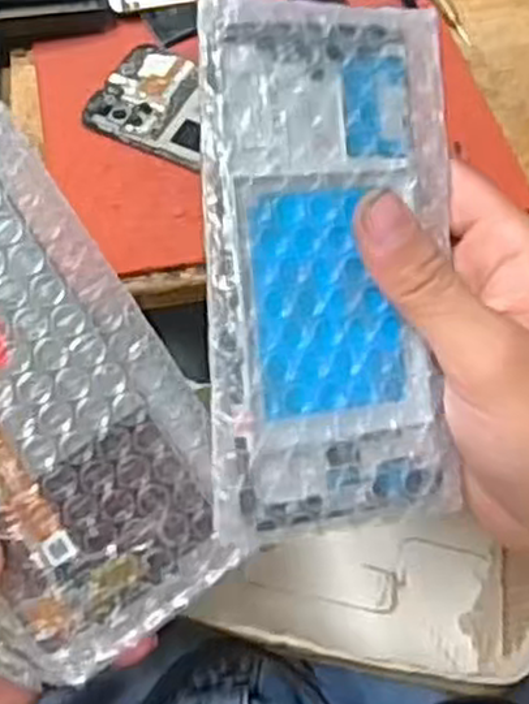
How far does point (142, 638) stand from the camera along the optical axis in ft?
1.047

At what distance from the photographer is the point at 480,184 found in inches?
12.50

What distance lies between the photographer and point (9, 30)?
0.536 metres

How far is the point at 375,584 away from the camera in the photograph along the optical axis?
48.3 centimetres

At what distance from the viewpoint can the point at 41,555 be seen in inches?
12.10

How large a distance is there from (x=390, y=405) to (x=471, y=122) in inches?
10.50

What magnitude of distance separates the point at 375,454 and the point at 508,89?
1.055 ft

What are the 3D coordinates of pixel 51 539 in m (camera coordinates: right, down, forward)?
(-0.068, 0.059, 0.308)

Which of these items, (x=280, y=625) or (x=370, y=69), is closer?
(x=370, y=69)

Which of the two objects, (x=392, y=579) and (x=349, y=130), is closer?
(x=349, y=130)

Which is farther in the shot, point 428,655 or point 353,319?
point 428,655

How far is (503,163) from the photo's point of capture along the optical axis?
0.516 metres

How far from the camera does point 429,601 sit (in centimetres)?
47.7

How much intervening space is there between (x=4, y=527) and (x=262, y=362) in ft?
0.315

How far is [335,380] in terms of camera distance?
0.992ft

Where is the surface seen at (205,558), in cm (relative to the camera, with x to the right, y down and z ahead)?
(-2.0, 6.7, 32.3)

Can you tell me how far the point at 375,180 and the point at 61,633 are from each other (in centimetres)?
17.6

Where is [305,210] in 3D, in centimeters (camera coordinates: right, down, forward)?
(1.3, -4.5, 29.6)

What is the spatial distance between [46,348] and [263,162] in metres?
0.090

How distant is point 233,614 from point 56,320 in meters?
0.232

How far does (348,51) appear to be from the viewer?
29.4 centimetres
